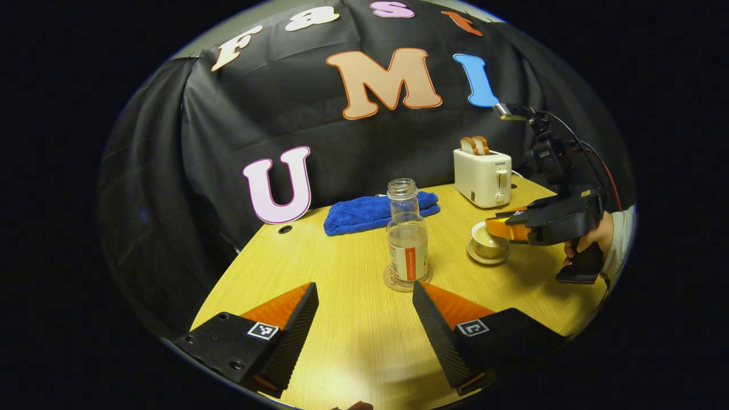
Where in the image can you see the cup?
<487, 241>

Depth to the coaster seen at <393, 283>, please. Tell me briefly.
Around 11.4 inches.

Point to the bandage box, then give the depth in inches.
This image doesn't seem to have a bandage box in it.

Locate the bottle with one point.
<407, 237>

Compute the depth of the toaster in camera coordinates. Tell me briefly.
15.8 inches or so.

